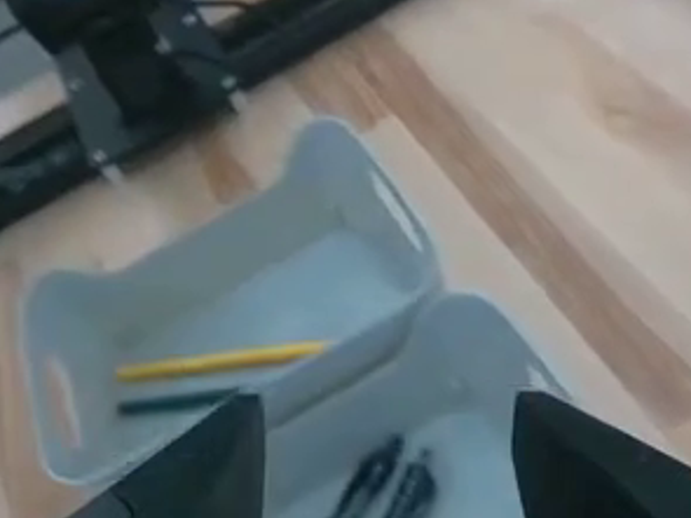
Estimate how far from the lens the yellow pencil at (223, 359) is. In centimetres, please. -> 41.9
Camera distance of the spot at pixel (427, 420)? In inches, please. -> 14.3
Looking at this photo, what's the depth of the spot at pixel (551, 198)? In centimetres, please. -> 43.3
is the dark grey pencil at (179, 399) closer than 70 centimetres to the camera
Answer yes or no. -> yes
